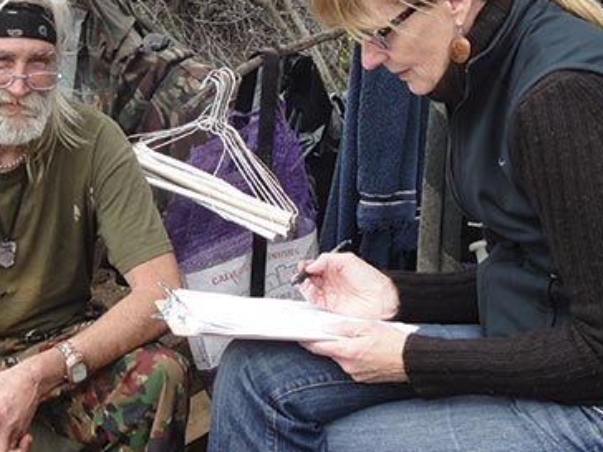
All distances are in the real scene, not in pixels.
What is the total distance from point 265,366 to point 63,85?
1621 mm

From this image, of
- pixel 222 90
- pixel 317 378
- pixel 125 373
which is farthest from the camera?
pixel 222 90

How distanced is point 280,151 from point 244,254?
0.33 meters

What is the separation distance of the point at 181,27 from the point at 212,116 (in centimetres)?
275

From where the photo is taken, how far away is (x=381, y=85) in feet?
9.03

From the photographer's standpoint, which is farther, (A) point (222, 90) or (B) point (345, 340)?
(A) point (222, 90)

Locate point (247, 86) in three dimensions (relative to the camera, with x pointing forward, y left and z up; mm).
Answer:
(3205, 167, 430)

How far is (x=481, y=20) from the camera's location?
187cm

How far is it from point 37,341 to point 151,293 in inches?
15.2

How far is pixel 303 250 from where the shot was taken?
3201mm

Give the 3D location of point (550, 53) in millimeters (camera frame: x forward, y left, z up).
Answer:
(1767, -411, 287)

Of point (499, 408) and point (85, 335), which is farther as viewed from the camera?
point (85, 335)

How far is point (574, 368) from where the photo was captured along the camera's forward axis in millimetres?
1754

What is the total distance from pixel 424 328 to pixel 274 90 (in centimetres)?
107

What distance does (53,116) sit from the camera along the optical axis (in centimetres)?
272

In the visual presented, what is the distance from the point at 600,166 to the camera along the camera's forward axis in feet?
5.39

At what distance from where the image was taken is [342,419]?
197 cm

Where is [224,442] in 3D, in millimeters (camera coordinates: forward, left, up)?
(1962, 146, -405)

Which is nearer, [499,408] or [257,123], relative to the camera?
[499,408]

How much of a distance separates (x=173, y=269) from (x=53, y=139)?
474 millimetres

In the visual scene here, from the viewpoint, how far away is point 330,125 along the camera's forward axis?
3.41m

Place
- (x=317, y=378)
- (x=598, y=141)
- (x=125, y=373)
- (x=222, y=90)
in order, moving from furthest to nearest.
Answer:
(x=222, y=90) > (x=125, y=373) > (x=317, y=378) > (x=598, y=141)

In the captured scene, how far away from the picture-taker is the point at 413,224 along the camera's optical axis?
2.96m
